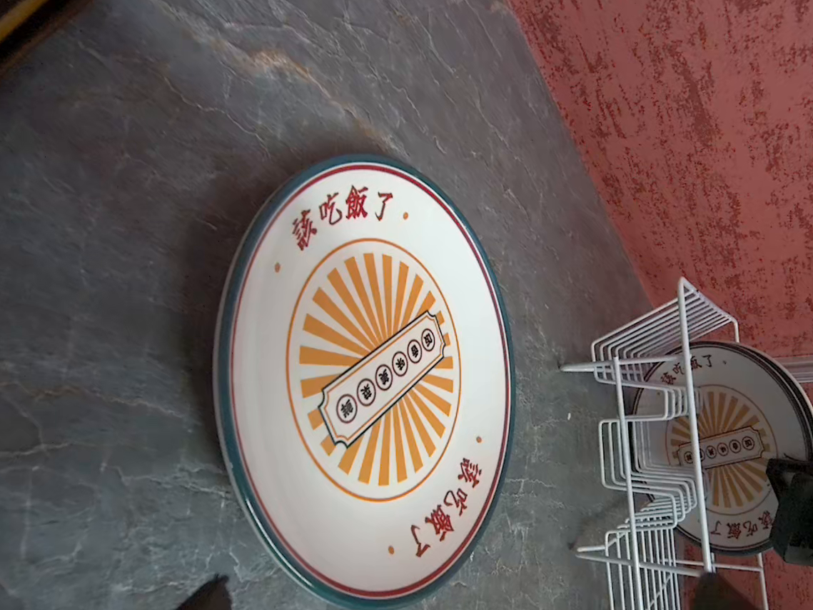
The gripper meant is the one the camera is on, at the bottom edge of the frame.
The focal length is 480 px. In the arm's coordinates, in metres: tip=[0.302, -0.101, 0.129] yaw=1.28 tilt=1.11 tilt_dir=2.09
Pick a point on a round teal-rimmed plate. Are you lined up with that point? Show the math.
Round teal-rimmed plate: at (365, 371)
Going straight down, the gripper lands at: (158, 545)
Offset right in the picture ~ 0.084 m
Offset up in the picture ~ 0.065 m
Picture right, in the arm's axes = (cos(yaw), sin(yaw)) = (cos(1.28), sin(1.28)) = (0.287, 0.958)
Picture up, in the arm's axes = (-sin(yaw), cos(yaw)) = (-0.958, 0.287)
Move = offset right * picture right + offset up * picture up = 0.084 * (0.287, 0.958) + 0.065 * (-0.958, 0.287) = (-0.038, 0.099) m
Target = tip + move = (0.302, -0.101) + (-0.038, 0.099) = (0.264, -0.002) m
Distance to move = sqrt((-0.038)**2 + 0.099**2) = 0.106 m
Lined up (within 0.02 m)? 0.106 >= 0.02, so no
